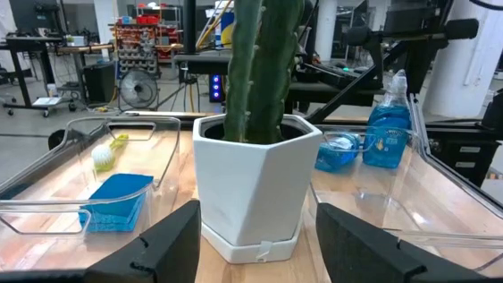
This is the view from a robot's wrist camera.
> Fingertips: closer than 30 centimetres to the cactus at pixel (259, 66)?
yes
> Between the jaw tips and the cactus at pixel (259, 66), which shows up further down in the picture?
the jaw tips
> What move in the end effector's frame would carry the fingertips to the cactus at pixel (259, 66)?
right: 1.1 centimetres, up: 4.8 centimetres and forward: 17.6 centimetres
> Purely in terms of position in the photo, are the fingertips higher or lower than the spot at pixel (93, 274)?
higher
